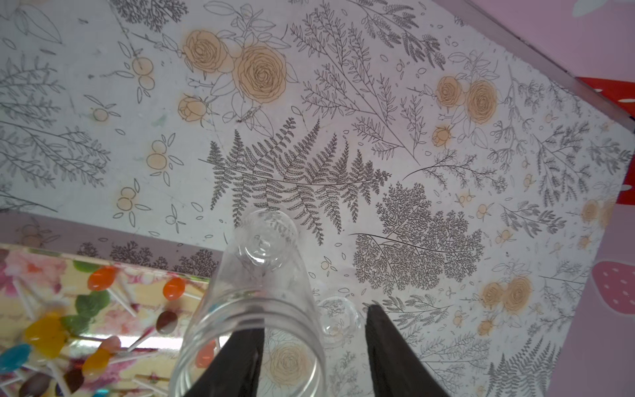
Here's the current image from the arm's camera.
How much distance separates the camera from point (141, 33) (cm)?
approximately 15.2 cm

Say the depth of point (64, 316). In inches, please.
approximately 6.2 in

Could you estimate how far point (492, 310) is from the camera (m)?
approximately 0.266 m

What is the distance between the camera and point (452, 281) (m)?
approximately 0.245 m

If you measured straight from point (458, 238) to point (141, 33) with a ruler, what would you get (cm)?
approximately 32.3 cm

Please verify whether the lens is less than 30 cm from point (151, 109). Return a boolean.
true

